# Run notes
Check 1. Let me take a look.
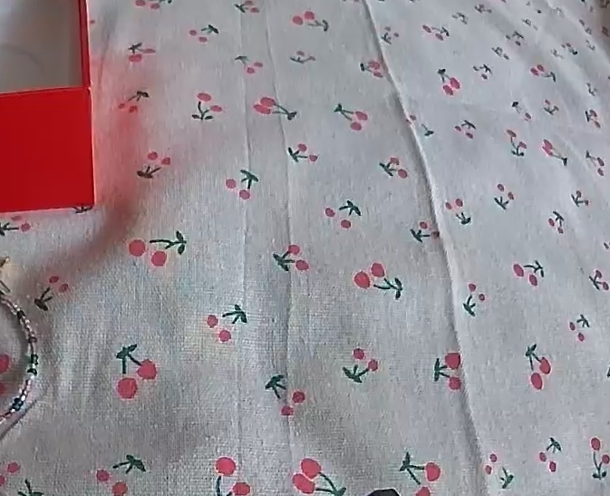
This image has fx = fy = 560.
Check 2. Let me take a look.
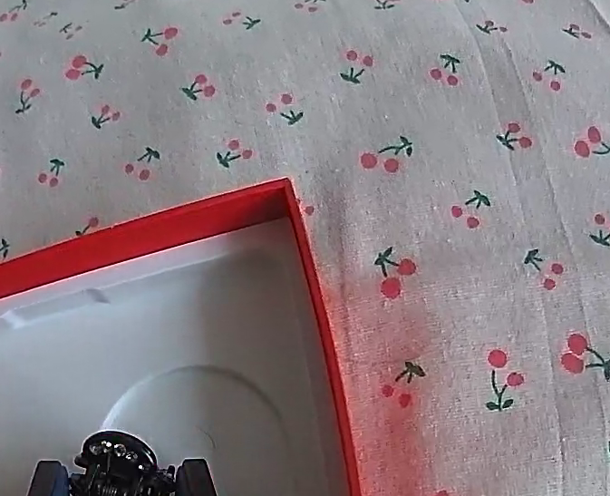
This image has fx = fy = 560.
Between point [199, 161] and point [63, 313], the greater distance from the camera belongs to point [199, 161].
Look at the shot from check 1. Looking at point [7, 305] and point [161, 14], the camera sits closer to point [7, 305].
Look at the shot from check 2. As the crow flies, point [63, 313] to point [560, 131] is 17.7 centimeters.
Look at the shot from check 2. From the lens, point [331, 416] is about 12.1 centimeters away.
